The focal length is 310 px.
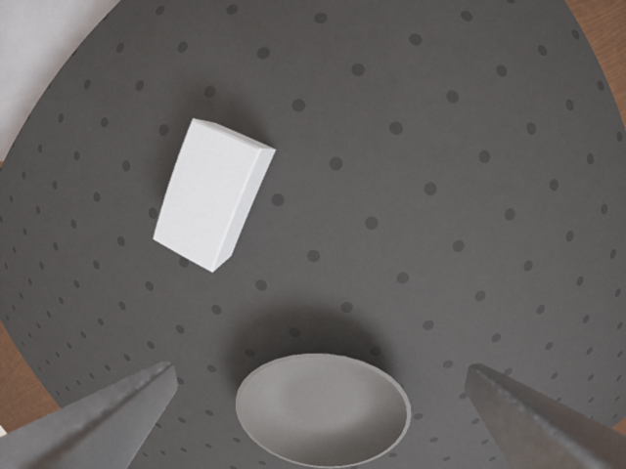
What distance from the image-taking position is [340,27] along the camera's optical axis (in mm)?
156

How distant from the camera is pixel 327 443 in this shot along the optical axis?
0.728 feet

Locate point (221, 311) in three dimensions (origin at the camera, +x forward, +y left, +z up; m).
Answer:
(0.211, 0.065, -0.054)

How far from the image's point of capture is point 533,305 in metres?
0.18

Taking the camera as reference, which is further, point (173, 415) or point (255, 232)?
point (173, 415)

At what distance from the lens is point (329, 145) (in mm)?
175

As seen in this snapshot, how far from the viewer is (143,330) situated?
22.6cm

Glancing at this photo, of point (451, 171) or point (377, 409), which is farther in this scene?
point (377, 409)

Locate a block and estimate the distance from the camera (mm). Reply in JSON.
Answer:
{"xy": [210, 192], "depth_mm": 156}

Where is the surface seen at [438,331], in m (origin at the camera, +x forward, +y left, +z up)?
(0.196, -0.086, -0.067)

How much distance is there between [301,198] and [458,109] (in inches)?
4.28

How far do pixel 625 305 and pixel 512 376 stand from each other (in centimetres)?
13.0

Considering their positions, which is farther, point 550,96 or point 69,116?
point 69,116

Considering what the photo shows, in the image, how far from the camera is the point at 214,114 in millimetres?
177

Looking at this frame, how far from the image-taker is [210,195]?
157 millimetres

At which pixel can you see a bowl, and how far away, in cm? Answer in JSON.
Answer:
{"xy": [323, 409], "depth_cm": 21.9}

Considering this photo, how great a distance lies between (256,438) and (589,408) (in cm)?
34.1

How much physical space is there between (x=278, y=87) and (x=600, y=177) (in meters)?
0.23

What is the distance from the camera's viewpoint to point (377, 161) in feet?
0.57
